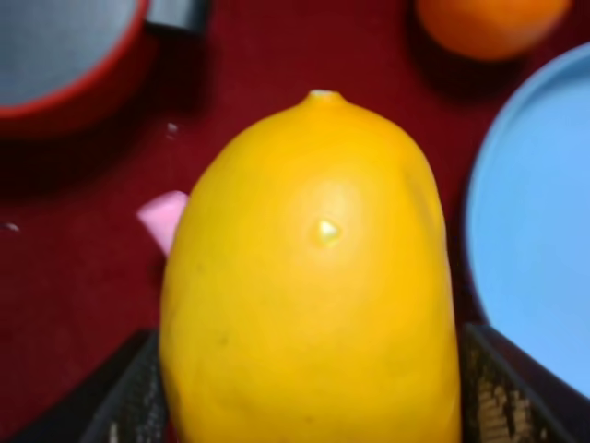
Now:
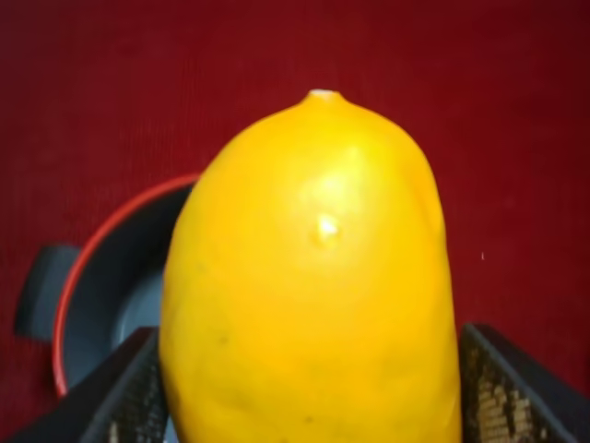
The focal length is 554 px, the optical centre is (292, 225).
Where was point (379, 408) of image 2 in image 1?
moved
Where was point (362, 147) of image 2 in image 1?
moved
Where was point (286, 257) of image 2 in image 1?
moved
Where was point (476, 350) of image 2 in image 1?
on the gripper
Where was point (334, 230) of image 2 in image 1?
moved
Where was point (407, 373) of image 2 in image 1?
moved
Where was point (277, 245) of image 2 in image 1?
moved
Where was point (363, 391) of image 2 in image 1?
moved
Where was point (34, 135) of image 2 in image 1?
out of view
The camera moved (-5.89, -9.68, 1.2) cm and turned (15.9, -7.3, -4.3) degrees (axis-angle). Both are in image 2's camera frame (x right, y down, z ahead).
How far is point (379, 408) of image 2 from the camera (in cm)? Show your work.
Same point in image 1: it moved, so can't triangulate
Estimated depth ≈ 8.8 cm
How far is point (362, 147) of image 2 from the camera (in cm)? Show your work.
Same point in image 1: it moved, so can't triangulate
Estimated depth ≈ 9.3 cm
